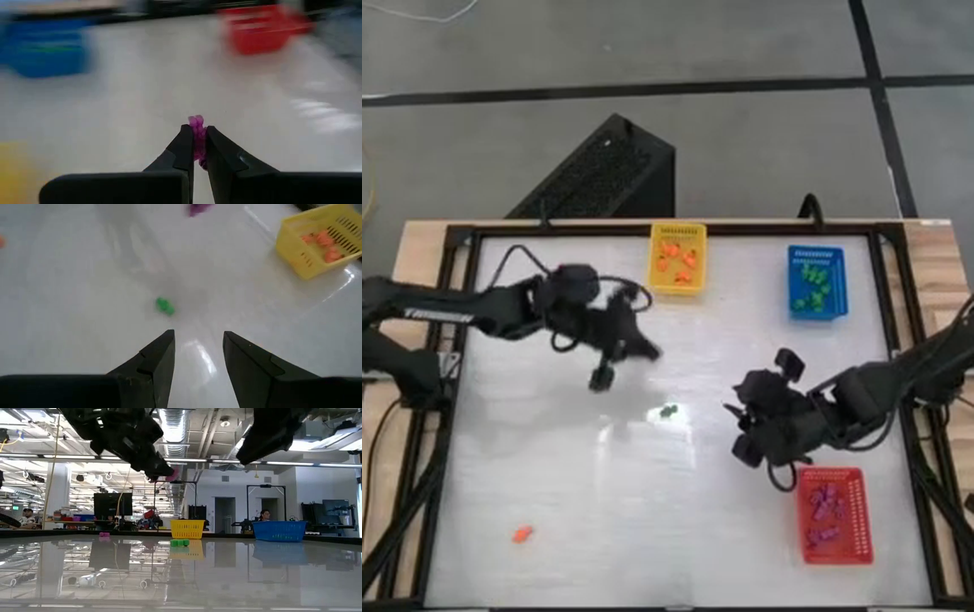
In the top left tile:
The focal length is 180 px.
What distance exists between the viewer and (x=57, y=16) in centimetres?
49.9

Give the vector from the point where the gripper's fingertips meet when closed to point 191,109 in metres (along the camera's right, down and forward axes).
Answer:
(0.006, -0.008, 0.204)

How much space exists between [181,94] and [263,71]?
0.178 m

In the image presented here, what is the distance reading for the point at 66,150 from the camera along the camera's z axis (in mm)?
268

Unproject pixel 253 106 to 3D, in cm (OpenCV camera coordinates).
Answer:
(12.1, 0.5, 31.5)

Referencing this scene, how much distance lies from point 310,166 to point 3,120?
0.480m

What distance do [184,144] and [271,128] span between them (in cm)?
24.9

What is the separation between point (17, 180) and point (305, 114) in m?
0.435

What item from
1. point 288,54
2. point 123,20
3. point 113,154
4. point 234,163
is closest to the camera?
point 234,163

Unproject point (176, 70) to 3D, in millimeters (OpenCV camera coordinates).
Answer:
(-12, -68, 378)

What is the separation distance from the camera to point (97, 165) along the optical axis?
0.829ft

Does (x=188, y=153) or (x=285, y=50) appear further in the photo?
(x=285, y=50)

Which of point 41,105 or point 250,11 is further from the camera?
point 250,11

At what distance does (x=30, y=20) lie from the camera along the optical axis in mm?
479

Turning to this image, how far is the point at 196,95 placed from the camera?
1.096 ft

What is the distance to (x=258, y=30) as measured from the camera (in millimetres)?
375

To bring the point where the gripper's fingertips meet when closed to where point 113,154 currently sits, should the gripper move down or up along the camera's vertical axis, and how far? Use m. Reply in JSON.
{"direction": "down", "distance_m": 0.055}

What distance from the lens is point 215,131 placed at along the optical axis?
9.9 centimetres

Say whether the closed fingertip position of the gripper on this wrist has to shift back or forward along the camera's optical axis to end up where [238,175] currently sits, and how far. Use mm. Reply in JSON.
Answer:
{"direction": "back", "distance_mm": 54}

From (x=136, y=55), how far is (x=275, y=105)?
0.304 m

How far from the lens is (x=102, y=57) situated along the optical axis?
0.411 metres

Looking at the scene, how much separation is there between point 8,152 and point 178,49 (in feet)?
1.158

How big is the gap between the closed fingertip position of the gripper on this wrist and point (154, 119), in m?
0.200

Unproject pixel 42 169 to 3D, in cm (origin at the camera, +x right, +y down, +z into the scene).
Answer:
(-19.3, 9.1, 25.0)

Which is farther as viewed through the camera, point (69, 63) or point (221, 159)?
point (69, 63)

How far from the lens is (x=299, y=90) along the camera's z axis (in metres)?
0.336

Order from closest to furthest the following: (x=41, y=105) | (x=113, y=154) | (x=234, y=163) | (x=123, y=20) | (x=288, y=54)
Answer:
1. (x=234, y=163)
2. (x=113, y=154)
3. (x=41, y=105)
4. (x=288, y=54)
5. (x=123, y=20)
